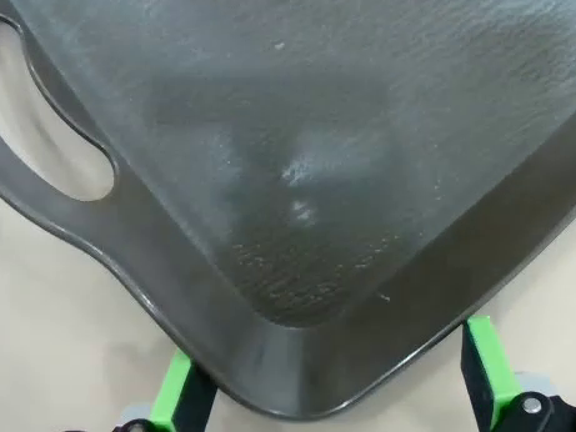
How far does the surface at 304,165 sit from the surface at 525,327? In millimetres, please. 115 mm
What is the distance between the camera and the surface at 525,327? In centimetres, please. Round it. 17 cm
